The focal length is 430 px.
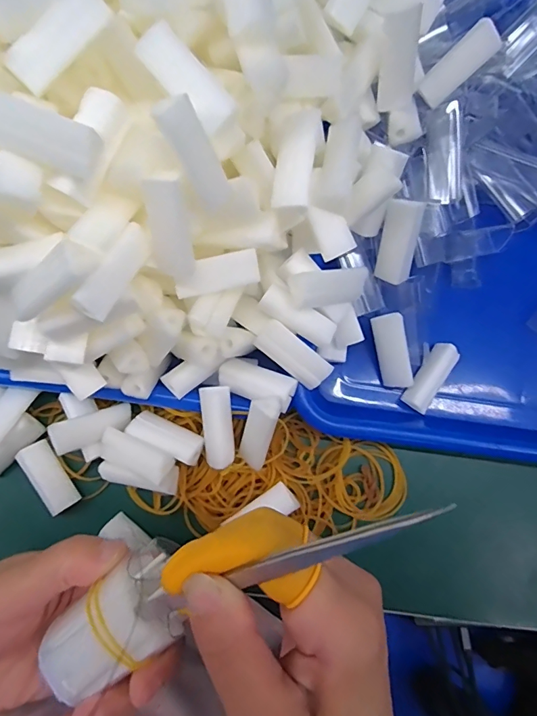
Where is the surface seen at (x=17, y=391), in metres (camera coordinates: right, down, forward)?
(-0.158, 0.021, 0.272)

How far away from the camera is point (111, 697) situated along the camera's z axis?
0.604ft

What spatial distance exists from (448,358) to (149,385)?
0.608 ft

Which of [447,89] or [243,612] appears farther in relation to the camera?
[447,89]

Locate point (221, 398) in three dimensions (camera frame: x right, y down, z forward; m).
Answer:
(-0.028, 0.024, 0.253)

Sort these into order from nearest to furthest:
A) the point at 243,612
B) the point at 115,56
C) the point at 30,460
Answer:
the point at 243,612, the point at 115,56, the point at 30,460

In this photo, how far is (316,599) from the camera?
0.143m

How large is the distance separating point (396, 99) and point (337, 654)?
266 millimetres

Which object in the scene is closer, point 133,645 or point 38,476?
point 133,645

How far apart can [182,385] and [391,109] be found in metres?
0.197

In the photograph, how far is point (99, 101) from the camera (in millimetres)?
179

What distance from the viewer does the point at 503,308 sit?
300mm

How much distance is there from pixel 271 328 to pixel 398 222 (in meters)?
0.093

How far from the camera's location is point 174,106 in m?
0.171

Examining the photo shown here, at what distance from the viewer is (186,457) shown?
0.823 feet

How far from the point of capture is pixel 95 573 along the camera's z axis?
185 mm

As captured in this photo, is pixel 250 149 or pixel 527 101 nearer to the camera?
pixel 250 149

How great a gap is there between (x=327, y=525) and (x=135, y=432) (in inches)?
5.24

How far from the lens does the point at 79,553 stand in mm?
189

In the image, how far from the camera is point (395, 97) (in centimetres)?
24.1

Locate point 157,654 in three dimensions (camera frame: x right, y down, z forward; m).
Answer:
(-0.047, 0.126, 0.184)

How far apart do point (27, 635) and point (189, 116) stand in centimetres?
23.7

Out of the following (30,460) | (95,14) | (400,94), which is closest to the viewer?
(95,14)
